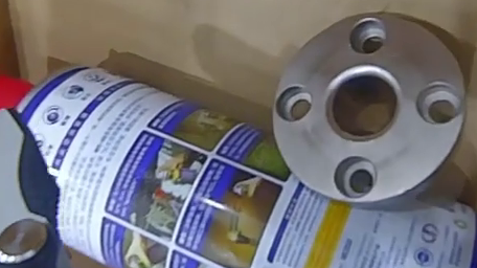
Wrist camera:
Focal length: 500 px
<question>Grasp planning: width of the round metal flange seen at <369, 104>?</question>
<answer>About 54 millimetres.</answer>
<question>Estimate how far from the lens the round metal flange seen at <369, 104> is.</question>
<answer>About 147 millimetres.</answer>
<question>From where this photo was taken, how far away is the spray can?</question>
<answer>About 148 millimetres.</answer>
